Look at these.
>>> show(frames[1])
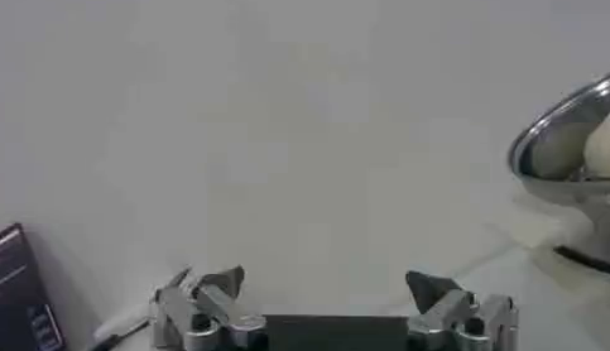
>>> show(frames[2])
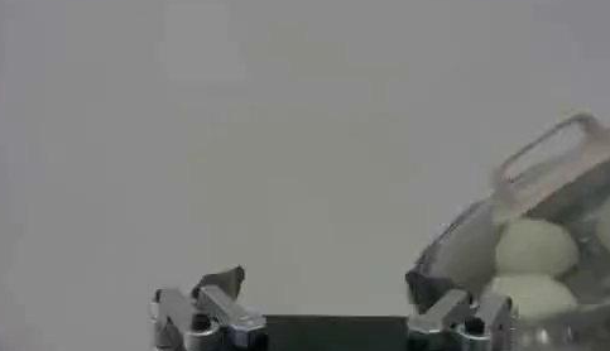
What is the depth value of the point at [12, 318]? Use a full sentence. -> The z-distance from the camera to the point at [12, 318] is 62.1 centimeters.
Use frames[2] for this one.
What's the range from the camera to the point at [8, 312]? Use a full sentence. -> The distance from the camera to the point at [8, 312] is 62.1 centimeters.
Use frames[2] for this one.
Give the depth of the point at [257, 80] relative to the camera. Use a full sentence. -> In camera coordinates, the point at [257, 80] has a depth of 58.7 centimeters.
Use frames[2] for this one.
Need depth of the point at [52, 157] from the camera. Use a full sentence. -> The point at [52, 157] sits 60.4 centimeters from the camera.
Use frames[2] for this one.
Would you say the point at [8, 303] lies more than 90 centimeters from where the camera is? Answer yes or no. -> No
